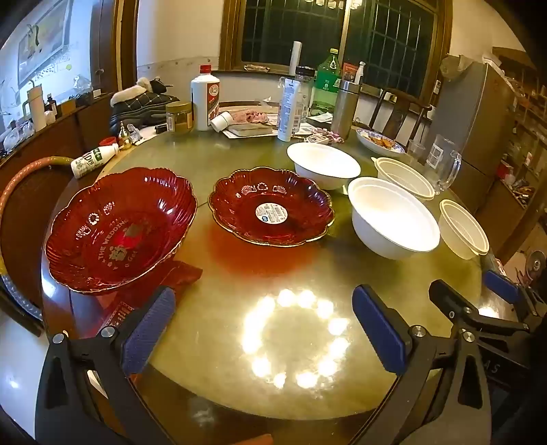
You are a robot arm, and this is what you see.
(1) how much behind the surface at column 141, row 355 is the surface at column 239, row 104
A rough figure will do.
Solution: The depth gap between the surface at column 141, row 355 and the farther surface at column 239, row 104 is 81cm.
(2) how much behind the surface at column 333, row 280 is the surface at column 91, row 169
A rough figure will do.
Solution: The depth gap between the surface at column 333, row 280 and the farther surface at column 91, row 169 is 13cm.
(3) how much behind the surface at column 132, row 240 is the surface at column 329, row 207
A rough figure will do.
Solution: The depth gap between the surface at column 132, row 240 and the farther surface at column 329, row 207 is 4cm.
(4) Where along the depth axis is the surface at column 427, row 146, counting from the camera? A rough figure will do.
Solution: The surface at column 427, row 146 appears at a camera distance of 135cm.
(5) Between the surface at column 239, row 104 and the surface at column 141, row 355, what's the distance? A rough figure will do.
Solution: A straight line from the surface at column 239, row 104 to the surface at column 141, row 355 would be 102cm long.
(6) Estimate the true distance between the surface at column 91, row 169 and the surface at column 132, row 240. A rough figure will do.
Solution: The direct distance between the surface at column 91, row 169 and the surface at column 132, row 240 works out to 35cm.
